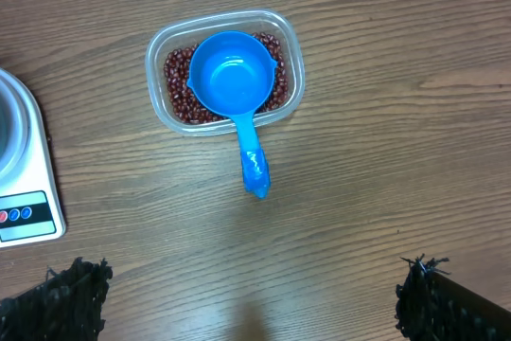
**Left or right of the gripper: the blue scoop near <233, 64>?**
left

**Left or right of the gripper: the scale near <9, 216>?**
left

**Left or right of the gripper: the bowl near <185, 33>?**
left

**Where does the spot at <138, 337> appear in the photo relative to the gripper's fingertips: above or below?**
below

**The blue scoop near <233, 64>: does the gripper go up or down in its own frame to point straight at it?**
up

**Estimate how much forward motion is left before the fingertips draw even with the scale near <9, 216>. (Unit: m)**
0.234 m

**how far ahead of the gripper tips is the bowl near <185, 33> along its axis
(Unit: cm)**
27.5 cm

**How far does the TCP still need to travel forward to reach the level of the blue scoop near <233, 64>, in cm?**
29.7 cm

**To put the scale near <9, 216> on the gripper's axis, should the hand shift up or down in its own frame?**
down

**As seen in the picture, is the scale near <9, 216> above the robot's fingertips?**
yes

